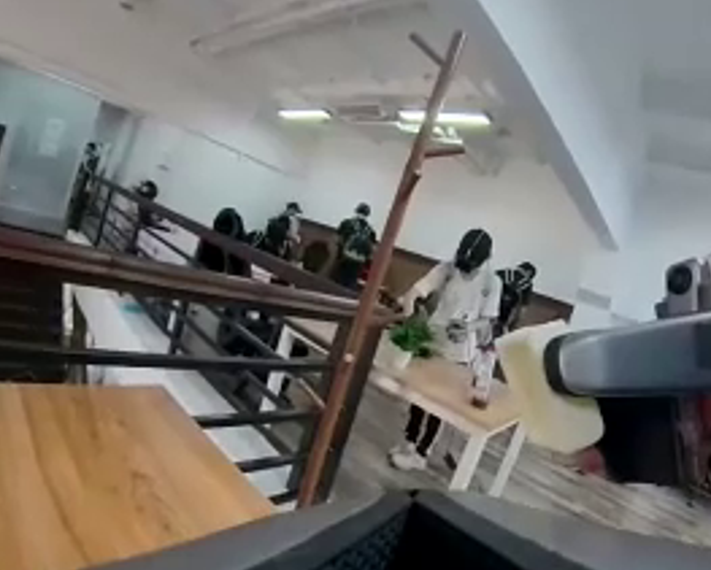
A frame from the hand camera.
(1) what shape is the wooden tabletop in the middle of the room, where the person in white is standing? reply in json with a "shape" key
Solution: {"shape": "rectangular"}
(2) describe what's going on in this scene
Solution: it's a tilted view of an indoor room with white walls, where several people are gathered around tables. a dark railing runs across the view with a thin wooden pole sticking up near it, and a person in a white top stands at a light wood table. part of some equipment shows on the right and along the bottom edge.
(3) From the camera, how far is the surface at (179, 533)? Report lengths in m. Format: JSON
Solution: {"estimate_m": 0.48}
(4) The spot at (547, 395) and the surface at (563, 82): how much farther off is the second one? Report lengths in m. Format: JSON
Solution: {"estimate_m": 1.53}
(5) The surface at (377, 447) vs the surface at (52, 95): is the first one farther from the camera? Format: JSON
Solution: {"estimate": false}
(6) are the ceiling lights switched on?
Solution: yes, they're lit
